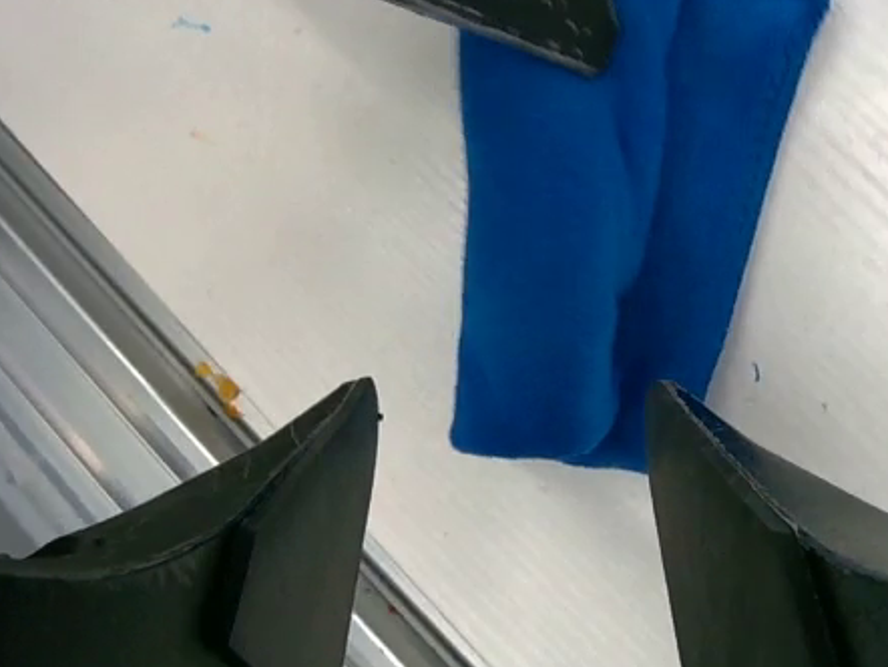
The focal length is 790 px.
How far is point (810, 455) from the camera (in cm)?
21.4
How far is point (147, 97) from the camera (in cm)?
27.6
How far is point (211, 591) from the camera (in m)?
0.071
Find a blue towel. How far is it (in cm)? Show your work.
Position in the image: (617, 183)
Edge pixels: (462, 99), (761, 192)
Apparent span = sqrt((761 - 462)**2 + (192 - 99)**2) = 313 px
True span ~ 8.3 cm
Distance = focal length * true span / apparent span = 790 * 8.3 / 313 = 20.9 cm
